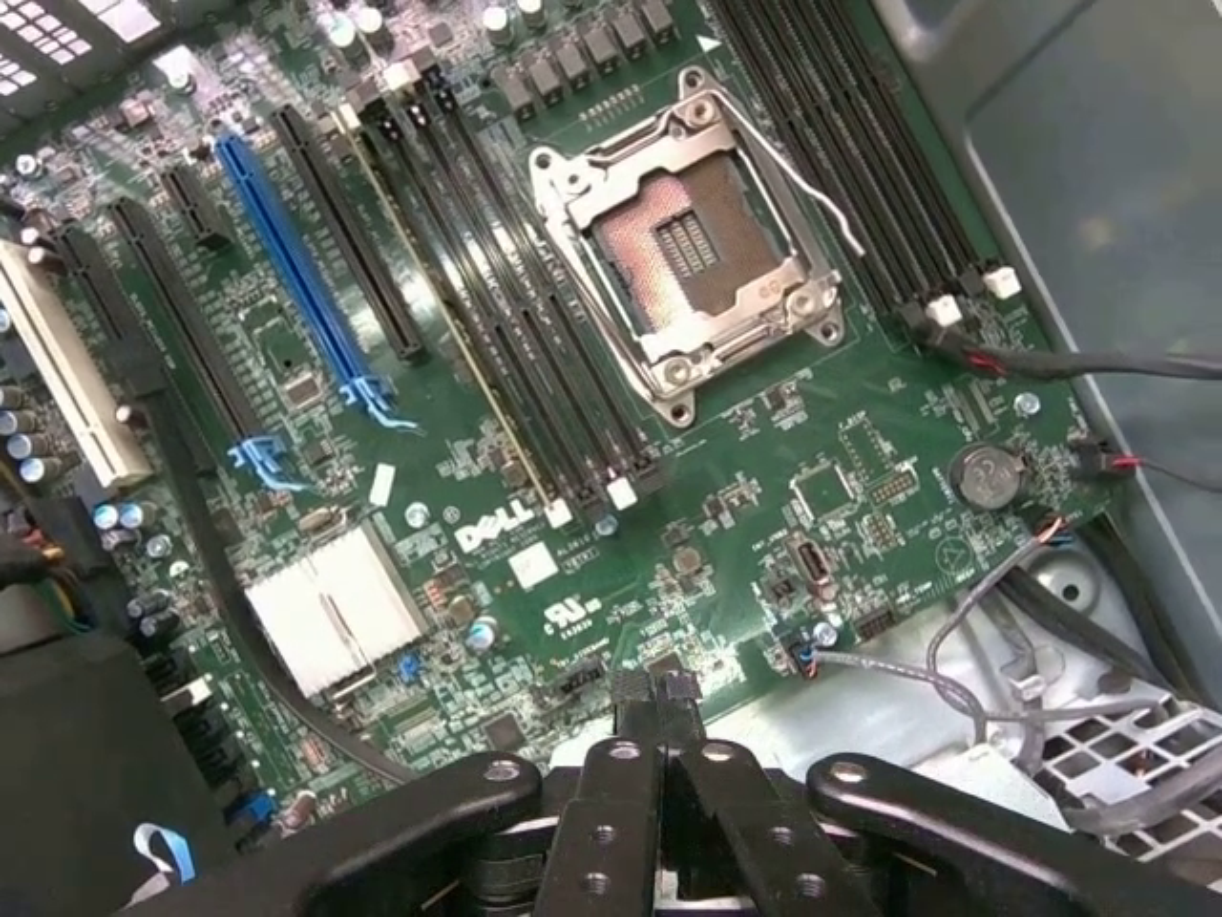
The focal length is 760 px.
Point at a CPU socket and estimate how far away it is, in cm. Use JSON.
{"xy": [680, 230], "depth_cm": 24.6}
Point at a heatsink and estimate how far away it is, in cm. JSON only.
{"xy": [337, 610], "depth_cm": 24.1}
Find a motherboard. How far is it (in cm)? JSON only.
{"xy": [434, 373], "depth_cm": 24.9}
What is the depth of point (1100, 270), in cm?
21.4
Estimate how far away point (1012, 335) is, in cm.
24.8
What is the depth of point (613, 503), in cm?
23.1
